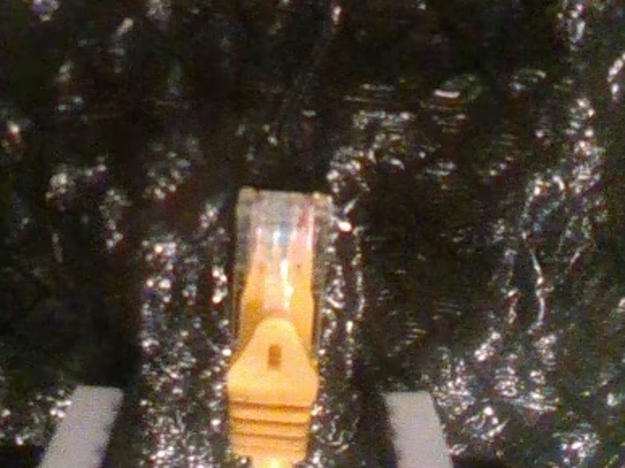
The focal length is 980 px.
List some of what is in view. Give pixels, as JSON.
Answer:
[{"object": "clear plug", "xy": [283, 242]}]

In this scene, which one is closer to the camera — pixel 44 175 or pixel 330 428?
pixel 44 175

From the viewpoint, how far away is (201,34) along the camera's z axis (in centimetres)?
11.6

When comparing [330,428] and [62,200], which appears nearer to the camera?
[62,200]

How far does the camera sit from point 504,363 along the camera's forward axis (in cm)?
15.2

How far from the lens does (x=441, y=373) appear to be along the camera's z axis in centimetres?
15.1

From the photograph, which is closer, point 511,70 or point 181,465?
point 511,70

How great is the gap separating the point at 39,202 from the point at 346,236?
4.1cm

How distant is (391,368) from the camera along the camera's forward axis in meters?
0.149

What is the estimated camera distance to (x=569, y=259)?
143 mm

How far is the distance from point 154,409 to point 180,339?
0.045ft

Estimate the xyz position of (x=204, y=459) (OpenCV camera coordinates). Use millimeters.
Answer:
(-17, 35, 155)

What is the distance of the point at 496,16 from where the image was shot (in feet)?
0.396

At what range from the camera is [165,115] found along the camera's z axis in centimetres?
12.2

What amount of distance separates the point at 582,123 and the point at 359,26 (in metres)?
0.034

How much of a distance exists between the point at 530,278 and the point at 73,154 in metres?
0.067

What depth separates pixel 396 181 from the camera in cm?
13.1

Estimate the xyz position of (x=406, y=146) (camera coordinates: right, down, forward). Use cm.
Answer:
(1.2, -1.1, 12.8)
